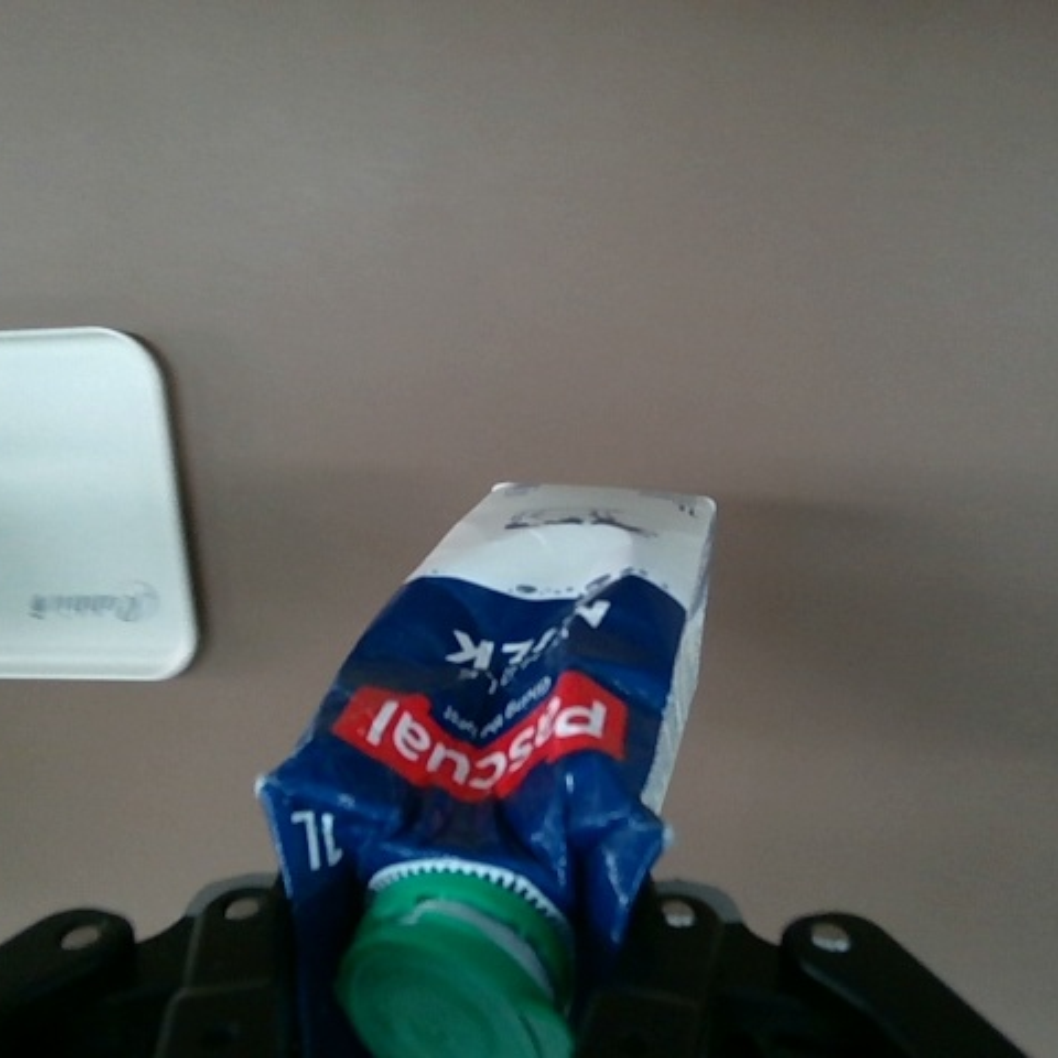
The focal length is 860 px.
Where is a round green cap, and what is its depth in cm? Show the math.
Pixel: (459, 951)
Edges: (340, 966), (567, 966)
Apparent size = 567 - 340 = 227 px
Real size ≈ 2.9 cm
Depth = focal length · real size / apparent size = 860 · 2.9 / 227 = 11.0 cm
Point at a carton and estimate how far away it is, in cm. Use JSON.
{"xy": [510, 728], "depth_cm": 13.0}
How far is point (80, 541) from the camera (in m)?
0.537
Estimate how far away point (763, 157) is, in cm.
44.1
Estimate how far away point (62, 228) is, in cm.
49.1
